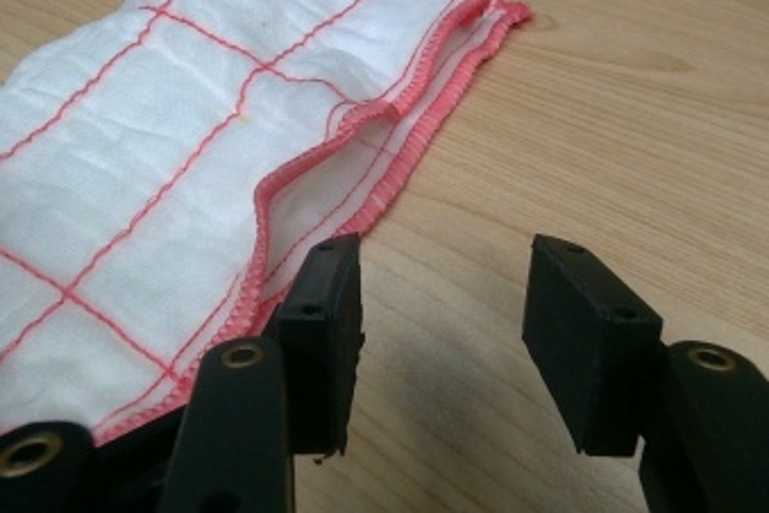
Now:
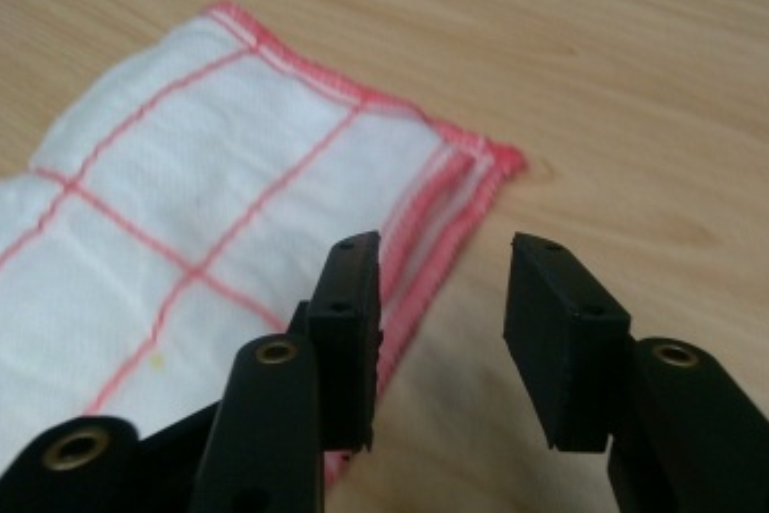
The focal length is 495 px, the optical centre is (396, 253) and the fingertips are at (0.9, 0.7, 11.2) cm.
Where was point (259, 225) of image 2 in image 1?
[313, 46]
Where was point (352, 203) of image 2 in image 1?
[388, 33]
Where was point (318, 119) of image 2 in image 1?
out of view
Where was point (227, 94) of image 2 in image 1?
out of view
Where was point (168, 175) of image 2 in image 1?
[239, 4]
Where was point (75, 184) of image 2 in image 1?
[165, 11]
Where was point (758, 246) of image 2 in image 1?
[726, 71]
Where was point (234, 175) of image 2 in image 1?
[291, 12]
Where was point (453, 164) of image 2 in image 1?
[472, 0]
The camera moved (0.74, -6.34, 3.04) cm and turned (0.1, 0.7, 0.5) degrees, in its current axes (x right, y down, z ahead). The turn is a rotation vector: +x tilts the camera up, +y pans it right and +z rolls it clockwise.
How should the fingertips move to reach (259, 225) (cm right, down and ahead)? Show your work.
Same point in image 1: (313, 46)
Lens distortion: small
With the camera's turn undone = (313, 46) rotated by (-0.1, -0.7, -0.5) degrees = (305, 47)
Shift in y = 47 − 225 = -178 px
Pixels from centre = 47 − 253 = -206 px
Depth = (focal length × move down − pixels from centre × move ahead) ÷ shift = (495 × (-6.34) − (-206) × 3.04) ÷ (-178) = (-3138.3 − (-626.24)) ÷ (-178) = -2512.06 ÷ (-178) = 14.1 cm
Right of the camera = (x − centre x) × depth ÷ focal length = (259 − 396) × 14.1 ÷ 495 = -3.9 cm
Down from the camera = (y − centre y) × depth ÷ focal length = (225 − 253) × 14.1 ÷ 495 = -0.8 cm
Offset = (right, down, depth) − fingertips = (-3.9, -0.8, 14.1) − (0.9, 0.7, 11.2) = (-4.8, -1.5, 2.9) cm
Is that point where the fingertips would close? no
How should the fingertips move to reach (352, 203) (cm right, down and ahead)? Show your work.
Same point in image 1: (388, 33)
Lens distortion: small
With the camera's turn undone = (388, 33) rotated by (-0.1, -0.7, -0.5) degrees = (380, 34)
Shift in y = 34 − 203 = -169 px
Pixels from centre = 34 − 253 = -219 px
Depth = (focal length × move down − pixels from centre × move ahead) ÷ shift = (495 × (-6.34) − (-219) × 3.04) ÷ (-169) = (-3138.3 − (-665.76)) ÷ (-169) = -2472.54 ÷ (-169) = 14.6 cm
Right of the camera = (x − centre x) × depth ÷ focal length = (352 − 396) × 14.6 ÷ 495 = -1.3 cm
Down from the camera = (y − centre y) × depth ÷ focal length = (203 − 253) × 14.6 ÷ 495 = -1.5 cm
Offset = (right, down, depth) − fingertips = (-1.3, -1.5, 14.6) − (0.9, 0.7, 11.2) = (-2.2, -2.2, 3.4) cm
Is that point where the fingertips would close? no
